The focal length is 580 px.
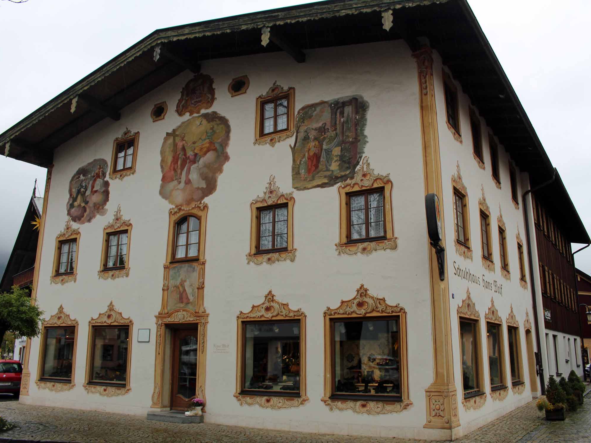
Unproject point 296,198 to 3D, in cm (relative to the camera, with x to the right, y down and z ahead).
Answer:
(2, -53, 1300)

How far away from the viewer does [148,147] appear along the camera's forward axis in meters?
16.3

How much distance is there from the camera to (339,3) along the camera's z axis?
1189 cm

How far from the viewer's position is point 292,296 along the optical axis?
40.8 ft

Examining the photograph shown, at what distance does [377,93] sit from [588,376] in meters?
30.0

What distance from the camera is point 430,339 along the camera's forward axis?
1079 cm

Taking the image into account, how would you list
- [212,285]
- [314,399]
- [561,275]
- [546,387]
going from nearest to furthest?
[314,399] → [212,285] → [546,387] → [561,275]

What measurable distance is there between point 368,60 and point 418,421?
7.74 meters

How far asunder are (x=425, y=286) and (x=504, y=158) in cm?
918

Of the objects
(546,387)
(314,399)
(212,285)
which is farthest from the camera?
(546,387)

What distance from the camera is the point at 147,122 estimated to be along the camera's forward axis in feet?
54.7

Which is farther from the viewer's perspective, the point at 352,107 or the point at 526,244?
the point at 526,244

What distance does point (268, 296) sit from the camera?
12.7 metres

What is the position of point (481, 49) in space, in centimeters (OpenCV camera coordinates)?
(406, -376, 1259)

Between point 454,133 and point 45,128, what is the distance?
12712mm

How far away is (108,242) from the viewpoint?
16.5m

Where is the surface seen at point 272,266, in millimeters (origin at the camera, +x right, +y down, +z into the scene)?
(-504, 998, 12861)

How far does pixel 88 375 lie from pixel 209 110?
785 cm

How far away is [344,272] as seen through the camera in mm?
11895

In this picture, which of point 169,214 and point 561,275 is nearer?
point 169,214

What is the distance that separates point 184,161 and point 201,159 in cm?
60

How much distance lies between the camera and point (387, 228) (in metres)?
11.7

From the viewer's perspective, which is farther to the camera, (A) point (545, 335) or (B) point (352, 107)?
(A) point (545, 335)
